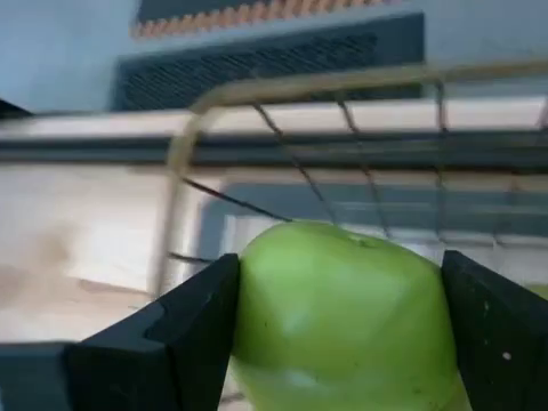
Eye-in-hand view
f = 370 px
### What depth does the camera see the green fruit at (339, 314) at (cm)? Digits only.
8

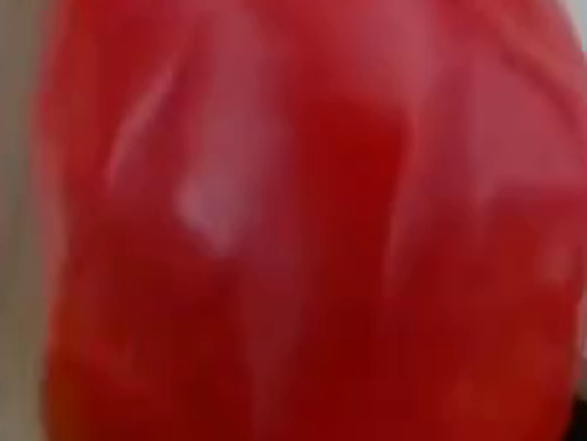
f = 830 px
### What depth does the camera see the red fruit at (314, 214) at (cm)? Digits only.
9

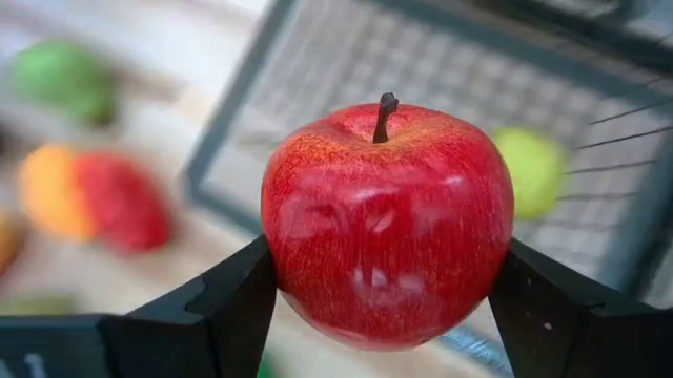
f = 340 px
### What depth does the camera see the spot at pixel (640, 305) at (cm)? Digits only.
6

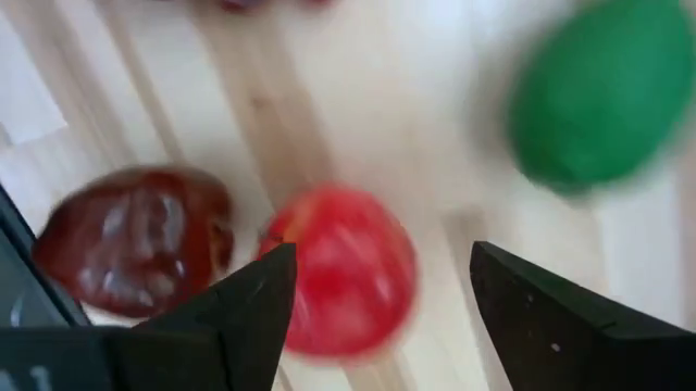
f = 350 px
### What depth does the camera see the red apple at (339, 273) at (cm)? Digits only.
15

